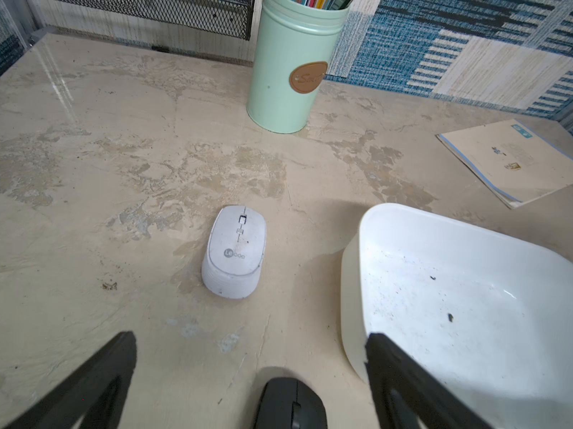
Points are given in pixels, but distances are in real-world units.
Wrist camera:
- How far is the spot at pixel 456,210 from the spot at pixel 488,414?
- 232 millimetres.
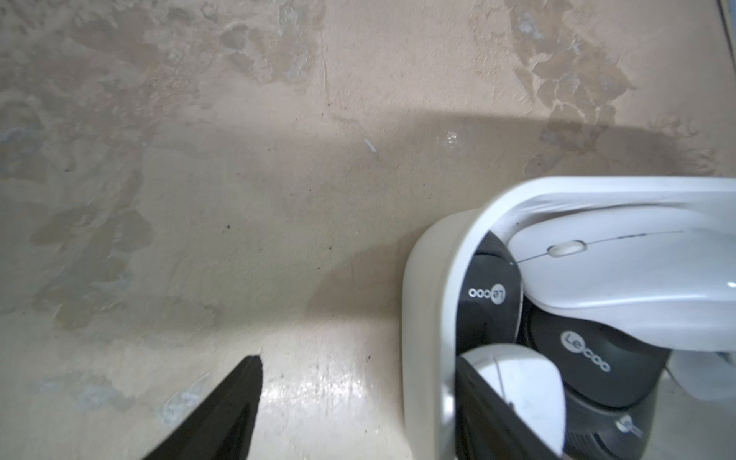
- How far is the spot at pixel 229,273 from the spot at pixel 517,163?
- 178 millimetres.
